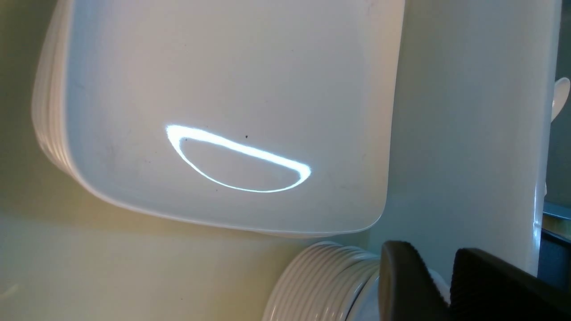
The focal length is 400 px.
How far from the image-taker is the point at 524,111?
0.32 metres

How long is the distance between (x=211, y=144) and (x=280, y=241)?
12.6 centimetres

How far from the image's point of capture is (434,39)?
40.2cm

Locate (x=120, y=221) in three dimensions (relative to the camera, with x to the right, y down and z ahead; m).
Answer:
(-0.110, 0.037, 0.266)

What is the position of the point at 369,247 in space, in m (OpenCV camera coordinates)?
(0.080, 0.081, 0.396)

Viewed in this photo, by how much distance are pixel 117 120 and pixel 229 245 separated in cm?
13.8

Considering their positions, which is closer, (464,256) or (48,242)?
(464,256)

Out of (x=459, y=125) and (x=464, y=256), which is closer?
(x=464, y=256)

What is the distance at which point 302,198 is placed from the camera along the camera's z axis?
0.28 m

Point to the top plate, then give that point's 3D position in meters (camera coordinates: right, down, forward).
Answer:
(231, 112), at (-0.035, -0.034, 0.257)

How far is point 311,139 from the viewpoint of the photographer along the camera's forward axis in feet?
0.96

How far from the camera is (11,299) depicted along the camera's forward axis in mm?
231

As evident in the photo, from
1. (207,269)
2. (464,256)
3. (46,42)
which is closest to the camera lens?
(464,256)

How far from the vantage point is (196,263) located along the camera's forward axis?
0.972 feet

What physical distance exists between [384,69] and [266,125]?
0.404 feet

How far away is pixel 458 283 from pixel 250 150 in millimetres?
174

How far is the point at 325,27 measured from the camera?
0.992ft

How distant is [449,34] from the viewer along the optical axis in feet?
1.27
